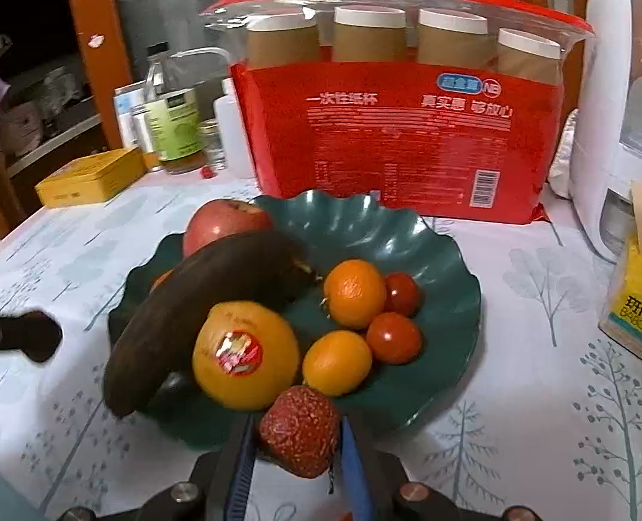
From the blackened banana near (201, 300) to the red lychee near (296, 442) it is 10 cm.
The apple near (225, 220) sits 23 cm from the camera.
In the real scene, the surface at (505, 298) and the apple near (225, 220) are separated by 20 cm, point to point.
